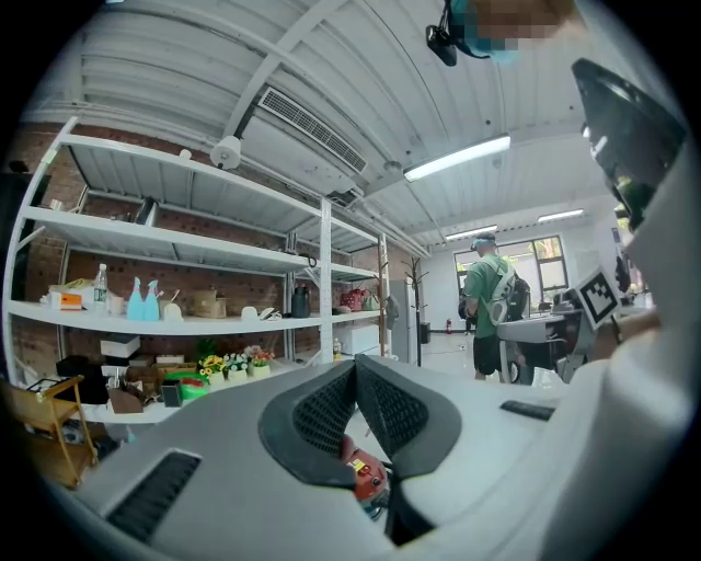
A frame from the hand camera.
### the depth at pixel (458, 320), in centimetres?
about 460 centimetres

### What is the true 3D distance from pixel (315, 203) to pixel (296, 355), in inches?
about 75 inches

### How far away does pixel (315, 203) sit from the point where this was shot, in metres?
about 2.10 metres

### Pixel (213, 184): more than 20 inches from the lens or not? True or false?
true

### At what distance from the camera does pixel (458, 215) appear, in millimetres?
about 3157 millimetres

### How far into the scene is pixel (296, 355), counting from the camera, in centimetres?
about 158 centimetres

